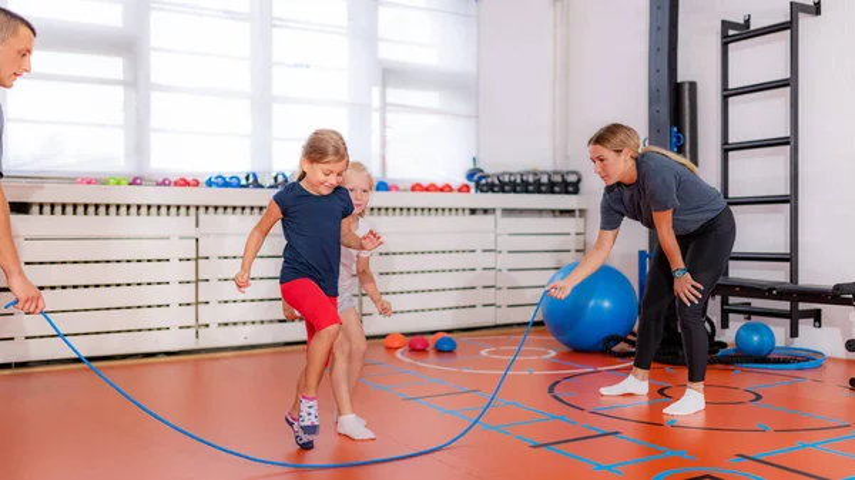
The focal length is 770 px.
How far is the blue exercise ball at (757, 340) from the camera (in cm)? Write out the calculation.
Edge pixels: (734, 339), (775, 339)
True size ≈ 22.3 cm
Size in pixels = 775 − 734 = 41 px
Distance from the camera = focal length × true size ÷ size in pixels = 770 × 22.3 ÷ 41 = 418.8 cm
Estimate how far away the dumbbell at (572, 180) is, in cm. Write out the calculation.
Edge pixels: (572, 170), (572, 194)
True size ≈ 19.2 cm
Size in pixels = 194 − 170 = 24 px
Distance from the camera = focal length × true size ÷ size in pixels = 770 × 19.2 ÷ 24 = 616.0 cm
